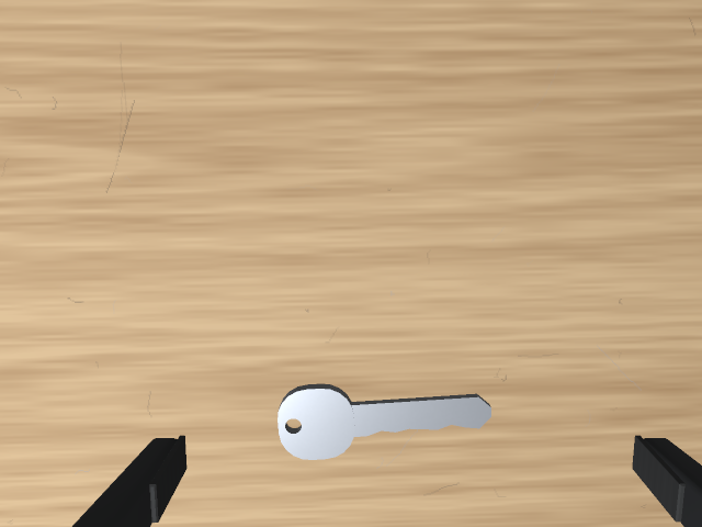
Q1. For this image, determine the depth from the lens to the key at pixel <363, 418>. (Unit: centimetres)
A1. Approximately 15.9 cm.

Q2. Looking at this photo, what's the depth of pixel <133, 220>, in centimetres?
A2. Approximately 15.2 cm.

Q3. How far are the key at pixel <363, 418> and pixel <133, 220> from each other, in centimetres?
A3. Approximately 7.2 cm.

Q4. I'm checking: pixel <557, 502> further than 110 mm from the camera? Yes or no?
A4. Yes.

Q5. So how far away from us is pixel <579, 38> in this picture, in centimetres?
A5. Approximately 14.3 cm.

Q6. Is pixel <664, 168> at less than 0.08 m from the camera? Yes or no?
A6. No.

